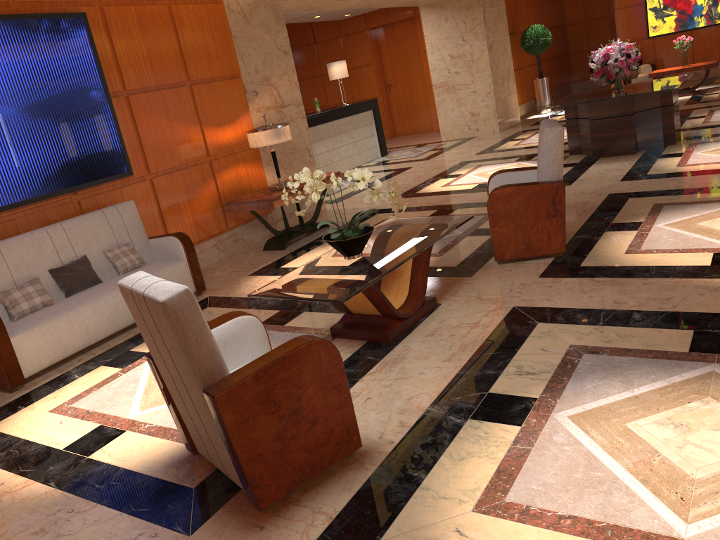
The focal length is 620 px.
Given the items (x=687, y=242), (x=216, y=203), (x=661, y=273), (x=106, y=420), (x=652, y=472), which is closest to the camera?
(x=652, y=472)

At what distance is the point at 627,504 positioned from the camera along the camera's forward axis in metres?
2.11

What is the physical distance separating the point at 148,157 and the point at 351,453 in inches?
168

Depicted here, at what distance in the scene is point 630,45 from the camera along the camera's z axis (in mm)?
7935

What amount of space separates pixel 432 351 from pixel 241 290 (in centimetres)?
242

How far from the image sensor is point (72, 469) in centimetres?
309

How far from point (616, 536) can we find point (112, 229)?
4570mm

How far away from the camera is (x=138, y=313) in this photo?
2540 millimetres

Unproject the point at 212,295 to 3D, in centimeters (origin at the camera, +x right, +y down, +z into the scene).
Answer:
(-130, 45, 550)

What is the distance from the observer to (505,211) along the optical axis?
4.58 m

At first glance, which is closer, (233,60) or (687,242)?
(687,242)

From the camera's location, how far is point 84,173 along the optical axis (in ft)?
17.7

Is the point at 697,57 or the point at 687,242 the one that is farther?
the point at 697,57

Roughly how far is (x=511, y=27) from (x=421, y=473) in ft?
44.3

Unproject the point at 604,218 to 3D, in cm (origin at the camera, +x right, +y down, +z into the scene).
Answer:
(210, -23, 537)

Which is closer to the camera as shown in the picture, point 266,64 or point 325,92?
point 266,64

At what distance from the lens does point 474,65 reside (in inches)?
490

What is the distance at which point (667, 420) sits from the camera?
2510mm

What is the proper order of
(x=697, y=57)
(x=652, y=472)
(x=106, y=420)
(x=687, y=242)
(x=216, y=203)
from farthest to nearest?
(x=697, y=57) > (x=216, y=203) > (x=687, y=242) > (x=106, y=420) > (x=652, y=472)

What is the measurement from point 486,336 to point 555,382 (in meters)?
0.68

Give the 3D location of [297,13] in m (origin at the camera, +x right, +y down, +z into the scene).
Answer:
(-1.14, -4.22, 11.33)

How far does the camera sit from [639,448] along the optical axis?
2374 millimetres

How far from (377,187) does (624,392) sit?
169cm
